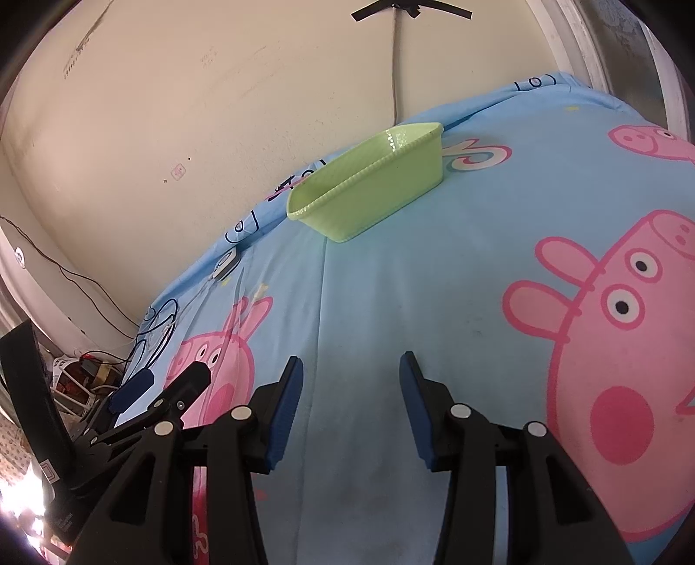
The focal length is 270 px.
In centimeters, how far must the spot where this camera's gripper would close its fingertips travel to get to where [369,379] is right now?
1.4

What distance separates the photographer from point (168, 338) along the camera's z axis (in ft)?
1.360

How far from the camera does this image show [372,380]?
0.135 meters

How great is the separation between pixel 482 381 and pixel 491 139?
0.289 m

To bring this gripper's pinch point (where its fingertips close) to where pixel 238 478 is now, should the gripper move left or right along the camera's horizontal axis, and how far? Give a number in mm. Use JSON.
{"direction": "left", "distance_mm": 29}

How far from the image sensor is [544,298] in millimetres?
106

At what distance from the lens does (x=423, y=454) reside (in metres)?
0.071

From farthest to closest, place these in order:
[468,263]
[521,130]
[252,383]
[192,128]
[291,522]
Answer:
[192,128], [521,130], [252,383], [468,263], [291,522]

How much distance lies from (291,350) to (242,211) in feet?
1.247

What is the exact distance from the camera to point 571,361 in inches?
3.15

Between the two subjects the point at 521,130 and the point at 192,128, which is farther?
the point at 192,128

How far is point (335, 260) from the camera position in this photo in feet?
0.796

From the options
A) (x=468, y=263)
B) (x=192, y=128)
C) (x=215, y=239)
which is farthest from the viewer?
(x=215, y=239)

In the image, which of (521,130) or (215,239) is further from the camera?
(215,239)

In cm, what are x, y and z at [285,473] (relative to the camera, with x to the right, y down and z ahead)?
(-3.5, 9.7, 12.1)

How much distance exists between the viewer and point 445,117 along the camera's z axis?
1.043 ft

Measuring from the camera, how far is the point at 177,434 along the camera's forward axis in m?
0.063

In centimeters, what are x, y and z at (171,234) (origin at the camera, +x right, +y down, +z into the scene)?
(-39.5, -13.9, 48.5)

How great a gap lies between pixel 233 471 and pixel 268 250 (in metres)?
0.349

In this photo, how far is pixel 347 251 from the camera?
240mm

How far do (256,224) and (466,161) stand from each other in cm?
35.0

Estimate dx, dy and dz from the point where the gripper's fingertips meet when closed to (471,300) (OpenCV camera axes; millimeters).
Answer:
(64, -35, 3)

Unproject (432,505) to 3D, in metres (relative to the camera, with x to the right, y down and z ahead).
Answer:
(0.032, 0.081, 0.077)

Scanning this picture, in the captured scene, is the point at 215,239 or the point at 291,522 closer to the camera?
the point at 291,522

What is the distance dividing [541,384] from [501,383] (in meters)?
0.018

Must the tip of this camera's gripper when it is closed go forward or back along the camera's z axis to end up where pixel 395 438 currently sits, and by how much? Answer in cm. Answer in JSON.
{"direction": "back", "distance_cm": 2.3}

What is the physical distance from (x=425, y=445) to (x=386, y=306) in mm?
103
